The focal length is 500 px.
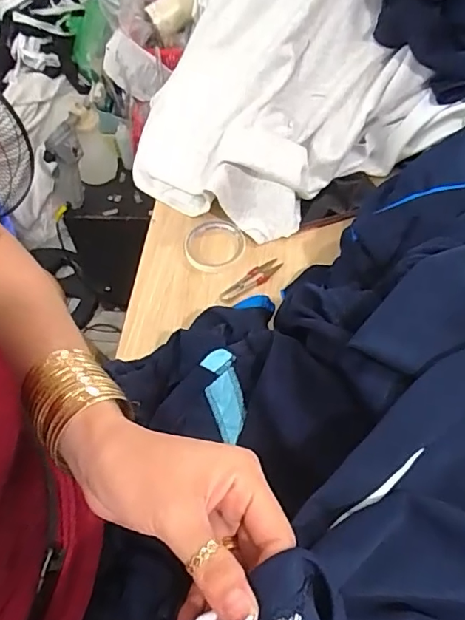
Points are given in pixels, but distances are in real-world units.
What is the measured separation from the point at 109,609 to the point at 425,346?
373 mm

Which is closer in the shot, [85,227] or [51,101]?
[85,227]

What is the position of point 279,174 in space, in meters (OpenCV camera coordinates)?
(0.065, -0.188, 0.691)

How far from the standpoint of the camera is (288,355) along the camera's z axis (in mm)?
500

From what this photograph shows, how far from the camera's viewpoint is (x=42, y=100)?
63.81 inches

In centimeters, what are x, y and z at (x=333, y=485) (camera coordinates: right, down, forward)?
(6.8, 11.8, 33.3)

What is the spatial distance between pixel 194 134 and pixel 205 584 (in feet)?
2.38

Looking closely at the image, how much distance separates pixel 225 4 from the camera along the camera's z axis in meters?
0.92

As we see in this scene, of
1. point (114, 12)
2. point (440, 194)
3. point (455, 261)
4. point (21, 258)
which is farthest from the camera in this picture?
point (114, 12)

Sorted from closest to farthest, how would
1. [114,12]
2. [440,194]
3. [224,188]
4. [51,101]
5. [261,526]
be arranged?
[261,526], [440,194], [224,188], [114,12], [51,101]

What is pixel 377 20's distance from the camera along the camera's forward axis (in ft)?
2.30

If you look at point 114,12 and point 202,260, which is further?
point 114,12

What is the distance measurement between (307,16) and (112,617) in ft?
2.48

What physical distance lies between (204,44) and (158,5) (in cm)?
61.1

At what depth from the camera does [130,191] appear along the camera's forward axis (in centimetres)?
128.5

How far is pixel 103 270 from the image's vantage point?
4.124 feet

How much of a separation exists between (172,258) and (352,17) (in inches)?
16.69

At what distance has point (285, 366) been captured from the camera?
49.5cm

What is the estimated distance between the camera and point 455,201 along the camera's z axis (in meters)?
0.52

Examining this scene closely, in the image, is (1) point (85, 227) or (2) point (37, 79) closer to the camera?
(1) point (85, 227)

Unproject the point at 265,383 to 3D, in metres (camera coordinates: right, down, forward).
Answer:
(0.033, 0.073, 0.499)

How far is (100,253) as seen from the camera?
4.103ft

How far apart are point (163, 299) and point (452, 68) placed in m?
0.51
